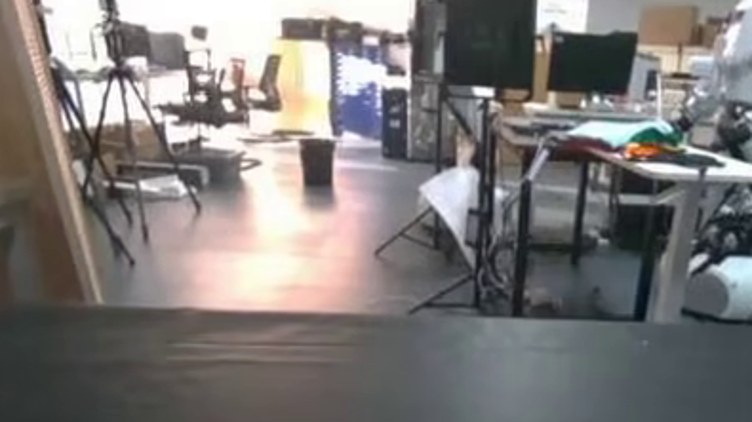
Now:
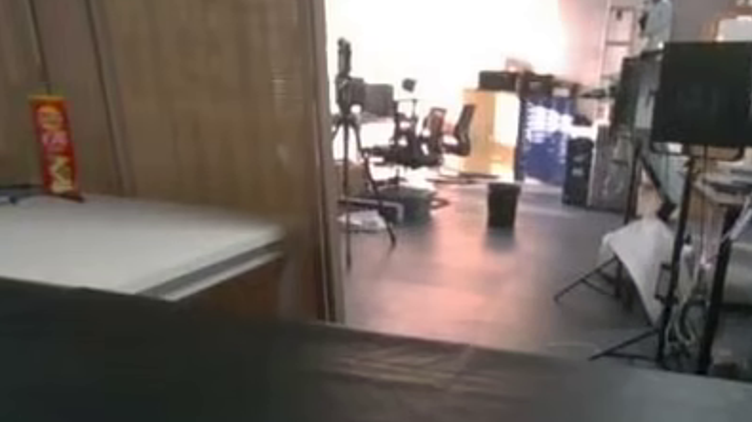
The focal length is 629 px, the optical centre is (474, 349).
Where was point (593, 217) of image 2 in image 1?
[412, 169]
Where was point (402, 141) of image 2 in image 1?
[200, 97]
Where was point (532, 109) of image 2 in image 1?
[342, 59]
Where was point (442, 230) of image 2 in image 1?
[255, 193]
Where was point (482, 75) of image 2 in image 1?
[285, 22]
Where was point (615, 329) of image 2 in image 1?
[437, 280]
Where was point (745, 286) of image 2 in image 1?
[556, 226]
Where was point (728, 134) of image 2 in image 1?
[515, 74]
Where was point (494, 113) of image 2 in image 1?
[301, 64]
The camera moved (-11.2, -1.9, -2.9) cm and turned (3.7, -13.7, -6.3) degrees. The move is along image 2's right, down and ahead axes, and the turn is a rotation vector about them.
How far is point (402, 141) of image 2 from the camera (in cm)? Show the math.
In image 1: (200, 97)
Lens distortion: small
With the camera's turn undone = (200, 97) rotated by (-3.7, 13.7, 6.3) degrees = (393, 139)
Parallax in x = 393 - 402 = -9 px, too small to triangulate
Depth ≈ 582.9 cm
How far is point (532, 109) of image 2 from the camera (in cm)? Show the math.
In image 1: (342, 59)
Lens distortion: small
With the camera's turn undone = (342, 59) rotated by (-3.7, 13.7, 6.3) degrees = (524, 107)
Parallax in x = 524 - 532 = -8 px, too small to triangulate
Depth ≈ 607.0 cm
